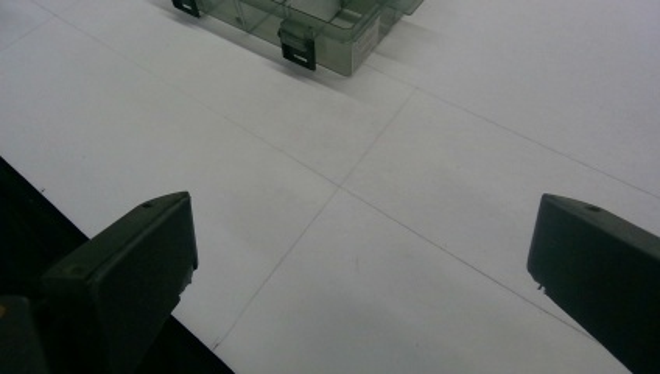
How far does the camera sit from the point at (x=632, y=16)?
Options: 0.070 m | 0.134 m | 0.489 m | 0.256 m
0.256 m

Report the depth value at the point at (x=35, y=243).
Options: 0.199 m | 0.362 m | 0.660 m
0.199 m

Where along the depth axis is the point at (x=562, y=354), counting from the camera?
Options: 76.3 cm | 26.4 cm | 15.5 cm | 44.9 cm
15.5 cm

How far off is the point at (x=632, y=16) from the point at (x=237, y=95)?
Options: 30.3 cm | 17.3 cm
30.3 cm

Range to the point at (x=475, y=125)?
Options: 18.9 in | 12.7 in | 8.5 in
8.5 in

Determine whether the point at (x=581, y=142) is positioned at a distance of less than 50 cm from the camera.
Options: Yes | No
Yes

